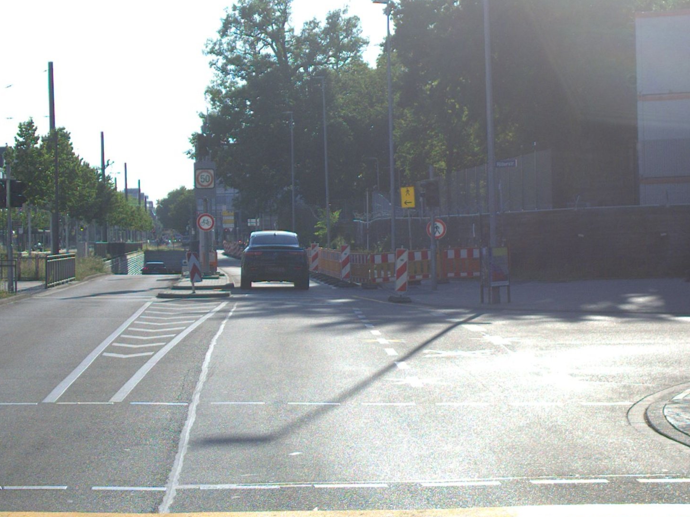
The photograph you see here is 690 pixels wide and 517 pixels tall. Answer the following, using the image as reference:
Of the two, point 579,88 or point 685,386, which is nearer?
point 685,386

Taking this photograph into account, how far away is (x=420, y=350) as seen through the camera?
2171 centimetres

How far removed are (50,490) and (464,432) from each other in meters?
4.20

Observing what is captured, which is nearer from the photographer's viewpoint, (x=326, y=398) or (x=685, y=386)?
(x=326, y=398)

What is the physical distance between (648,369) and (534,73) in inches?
1997

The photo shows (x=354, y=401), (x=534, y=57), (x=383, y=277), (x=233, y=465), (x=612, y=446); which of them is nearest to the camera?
(x=233, y=465)

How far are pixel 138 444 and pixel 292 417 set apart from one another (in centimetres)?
202

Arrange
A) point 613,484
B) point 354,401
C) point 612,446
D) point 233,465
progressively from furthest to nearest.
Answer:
1. point 354,401
2. point 612,446
3. point 233,465
4. point 613,484

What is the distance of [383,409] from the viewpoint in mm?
14910

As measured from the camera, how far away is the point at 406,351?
21.5 metres

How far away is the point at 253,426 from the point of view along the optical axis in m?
13.4

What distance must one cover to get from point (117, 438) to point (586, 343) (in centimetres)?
1167

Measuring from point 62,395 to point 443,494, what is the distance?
6.69 m

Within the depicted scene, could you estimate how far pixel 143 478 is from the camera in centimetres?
1057

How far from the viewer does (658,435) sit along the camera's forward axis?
518 inches

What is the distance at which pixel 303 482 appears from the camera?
1061cm

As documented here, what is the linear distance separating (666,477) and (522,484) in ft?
3.45

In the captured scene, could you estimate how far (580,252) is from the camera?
49163 millimetres

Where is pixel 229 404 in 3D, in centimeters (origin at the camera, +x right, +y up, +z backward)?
(-108, -135, -1511)

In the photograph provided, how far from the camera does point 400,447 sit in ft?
39.5

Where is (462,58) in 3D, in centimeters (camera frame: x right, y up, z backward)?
(494, 836, -6839)

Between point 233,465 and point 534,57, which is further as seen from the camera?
point 534,57

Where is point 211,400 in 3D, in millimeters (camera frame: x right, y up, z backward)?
(-1263, -1333, -15370)
